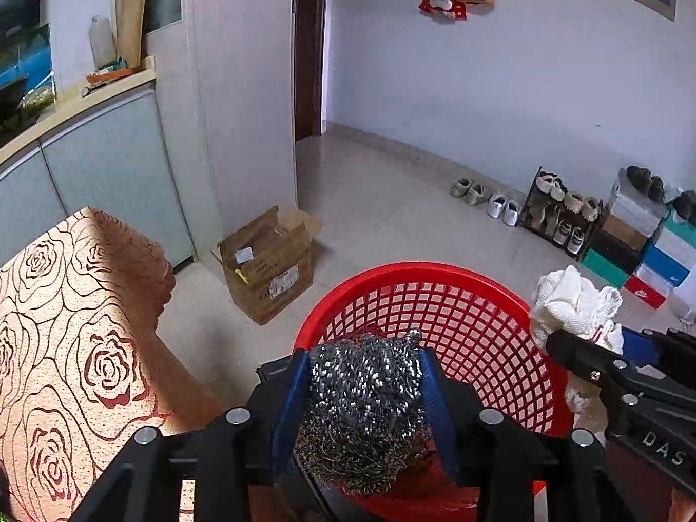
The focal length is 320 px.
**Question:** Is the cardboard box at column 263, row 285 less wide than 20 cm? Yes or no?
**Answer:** No.

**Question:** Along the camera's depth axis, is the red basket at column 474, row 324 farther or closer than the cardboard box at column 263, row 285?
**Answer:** Closer.

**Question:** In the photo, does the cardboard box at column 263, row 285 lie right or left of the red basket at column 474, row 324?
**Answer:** Left.

